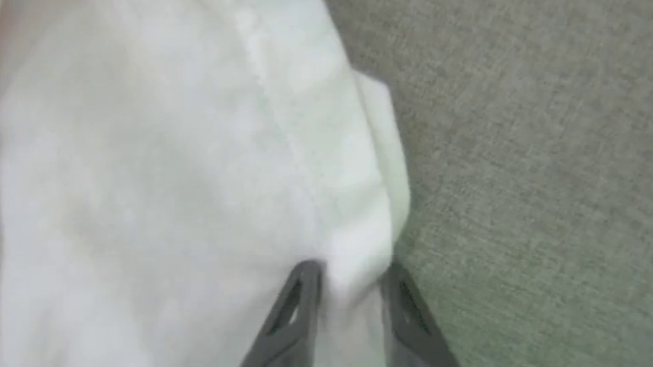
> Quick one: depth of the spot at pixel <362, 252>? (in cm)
8.9 centimetres
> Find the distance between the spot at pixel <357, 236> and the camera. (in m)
0.090 metres
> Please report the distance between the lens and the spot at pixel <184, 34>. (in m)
0.092 metres
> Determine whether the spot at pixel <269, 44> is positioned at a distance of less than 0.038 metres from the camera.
No
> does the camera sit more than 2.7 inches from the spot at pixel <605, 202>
Yes
